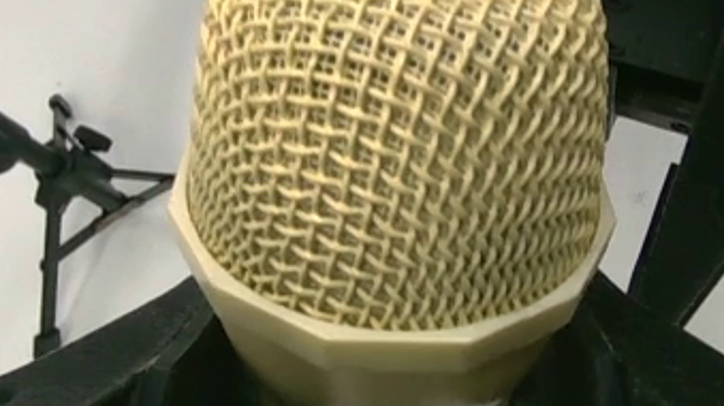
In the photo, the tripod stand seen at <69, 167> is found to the left of the gripper.
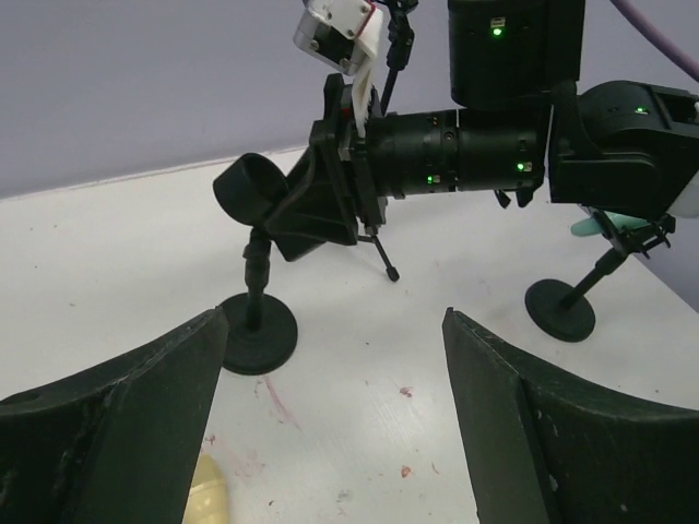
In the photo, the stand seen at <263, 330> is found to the left of the gripper.
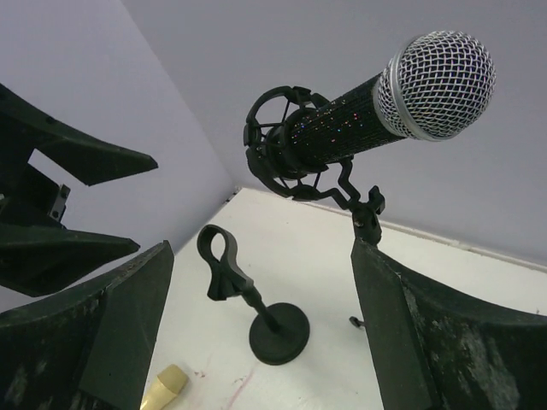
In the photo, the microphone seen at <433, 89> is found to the right of the gripper.
